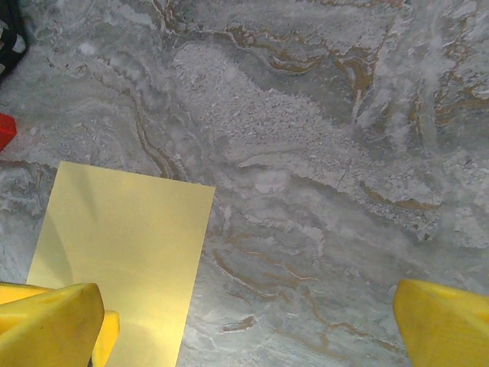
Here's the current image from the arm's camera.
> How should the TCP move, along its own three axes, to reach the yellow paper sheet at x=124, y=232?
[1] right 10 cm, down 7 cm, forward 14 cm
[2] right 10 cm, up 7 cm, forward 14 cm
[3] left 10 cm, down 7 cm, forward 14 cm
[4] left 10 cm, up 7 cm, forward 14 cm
[3]
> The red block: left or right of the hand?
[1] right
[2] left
[2]
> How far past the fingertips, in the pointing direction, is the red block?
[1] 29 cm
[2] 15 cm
[1]
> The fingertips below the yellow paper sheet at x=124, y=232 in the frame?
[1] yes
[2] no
[1]
